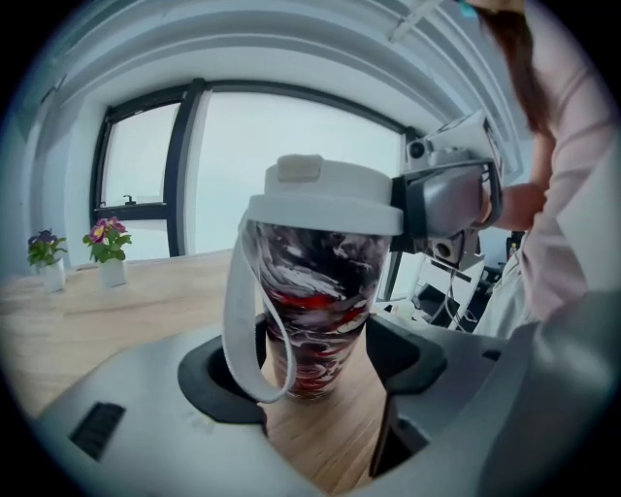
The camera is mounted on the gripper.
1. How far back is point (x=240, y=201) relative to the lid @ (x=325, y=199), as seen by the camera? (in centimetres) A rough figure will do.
The depth gap between the lid @ (x=325, y=199) and the farther point (x=240, y=201) is 79 cm.
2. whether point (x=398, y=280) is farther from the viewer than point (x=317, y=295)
yes
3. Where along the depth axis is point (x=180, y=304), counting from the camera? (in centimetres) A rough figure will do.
Along the camera's viewing axis, point (x=180, y=304) is 20 cm out.
